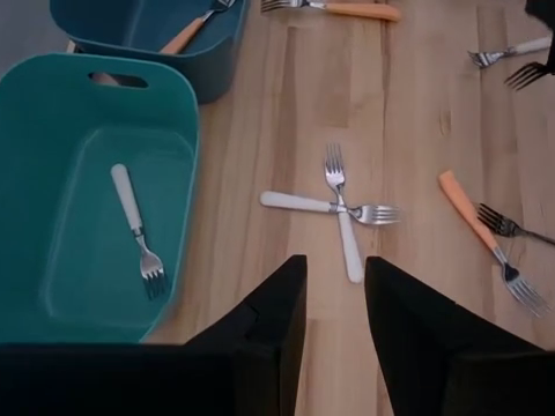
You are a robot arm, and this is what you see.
Between pixel <266, 21> and pixel <97, 304>, what's the distance?
A) 922 millimeters
B) 427 millimeters
B
Pixel <42, 254> is how far from the camera?
A) 102 millimeters
B) 429 millimeters
C) 164 millimeters
D) 266 millimeters
B
how far away is pixel <265, 95> from the camera in this shot
A) 287 millimeters
B) 875 millimeters
C) 164 millimeters
D) 501 millimeters
D
Can you tell me which is farther away, pixel <398, 34> or pixel <463, 331>?
A) pixel <463, 331>
B) pixel <398, 34>
B
Find the depth of pixel <266, 21>.
A) 58 millimeters
B) 122 millimeters
C) 255 millimeters
D) 534 millimeters
D
